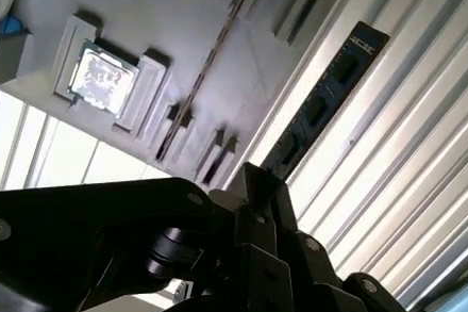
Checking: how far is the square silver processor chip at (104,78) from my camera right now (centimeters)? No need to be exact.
27 centimeters
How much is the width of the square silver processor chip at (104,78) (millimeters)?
36 millimeters
